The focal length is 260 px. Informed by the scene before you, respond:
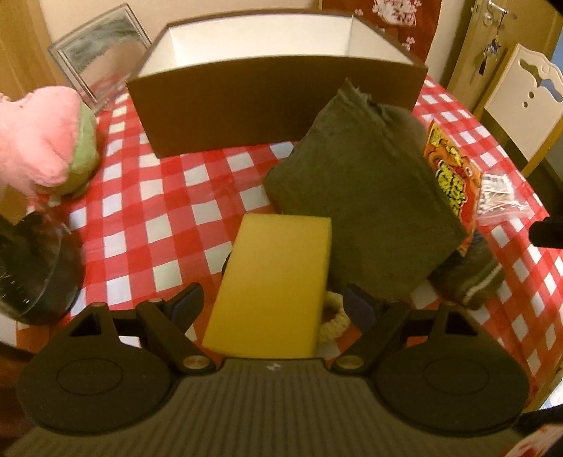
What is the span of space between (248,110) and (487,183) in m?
0.315

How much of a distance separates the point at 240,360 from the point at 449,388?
0.053 m

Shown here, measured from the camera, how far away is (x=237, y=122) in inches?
11.20

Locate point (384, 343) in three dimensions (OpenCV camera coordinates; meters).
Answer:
(0.033, 0.035, 0.067)

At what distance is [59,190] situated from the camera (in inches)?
9.81

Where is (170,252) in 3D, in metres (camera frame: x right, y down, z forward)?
(-0.102, 0.029, 0.247)

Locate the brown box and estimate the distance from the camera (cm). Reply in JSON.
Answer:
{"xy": [278, 116], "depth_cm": 28.5}

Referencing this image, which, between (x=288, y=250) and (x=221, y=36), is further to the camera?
(x=221, y=36)

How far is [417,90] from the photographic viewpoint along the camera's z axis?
261 mm

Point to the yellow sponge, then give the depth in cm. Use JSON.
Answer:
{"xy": [278, 281], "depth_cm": 17.0}

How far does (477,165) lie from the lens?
312 millimetres

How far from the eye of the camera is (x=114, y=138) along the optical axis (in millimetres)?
335

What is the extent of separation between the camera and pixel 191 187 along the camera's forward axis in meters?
0.286

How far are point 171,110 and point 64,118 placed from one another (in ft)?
0.457

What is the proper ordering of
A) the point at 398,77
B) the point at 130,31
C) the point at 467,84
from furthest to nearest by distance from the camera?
the point at 467,84 → the point at 130,31 → the point at 398,77

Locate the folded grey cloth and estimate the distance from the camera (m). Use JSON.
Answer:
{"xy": [355, 211], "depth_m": 0.221}

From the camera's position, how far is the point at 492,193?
25.0 centimetres

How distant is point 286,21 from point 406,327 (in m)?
0.491

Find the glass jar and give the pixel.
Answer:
(31, 274)

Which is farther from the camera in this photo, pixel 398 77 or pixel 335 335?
pixel 398 77

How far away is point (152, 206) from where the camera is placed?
0.272 metres
